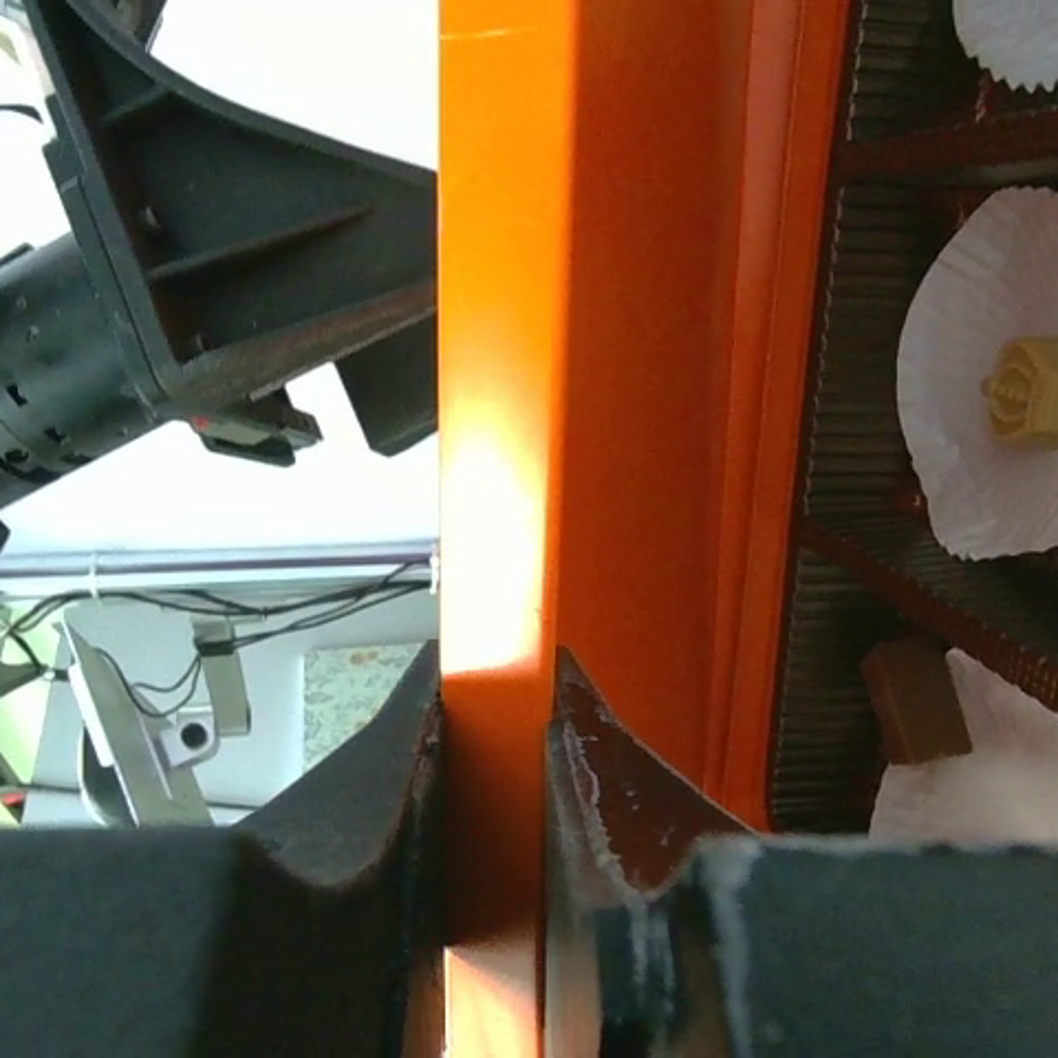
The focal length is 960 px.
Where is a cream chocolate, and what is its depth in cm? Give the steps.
Position in the image: (1043, 393)
Edges: (1044, 338), (1044, 448)
Apparent size = 448 - 338 = 110 px
Actual size ≈ 2.6 cm
Depth = focal length * actual size / apparent size = 960 * 2.6 / 110 = 22.7 cm
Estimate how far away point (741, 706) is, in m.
0.303
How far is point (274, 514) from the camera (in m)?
0.726
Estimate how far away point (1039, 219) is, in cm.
22.4
